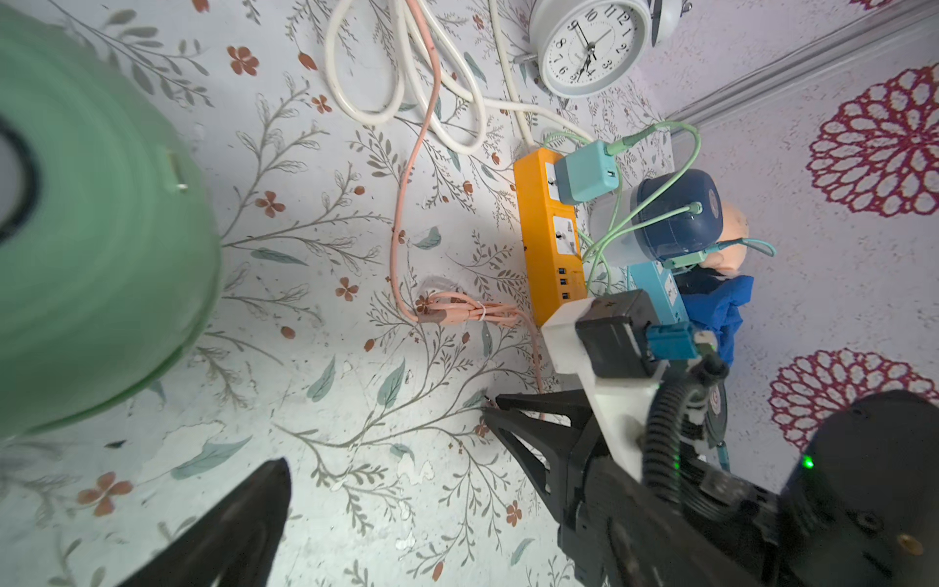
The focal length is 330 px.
Vertical direction in the photo, the orange power strip to the alarm clock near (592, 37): up.
Horizontal side of the orange power strip where the fingertips appear: left
From the alarm clock, the jaws are off to the left as seen in the photo.
